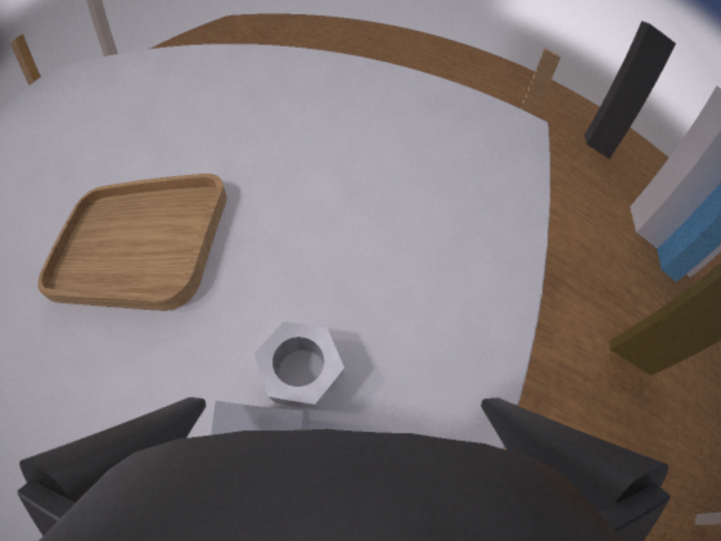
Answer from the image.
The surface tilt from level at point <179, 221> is 0 degrees.
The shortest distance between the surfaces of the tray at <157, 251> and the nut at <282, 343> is 0.065 meters.
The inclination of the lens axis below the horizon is 57 degrees.
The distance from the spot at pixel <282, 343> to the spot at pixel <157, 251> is 0.125 meters.
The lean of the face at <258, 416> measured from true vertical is 90 degrees.
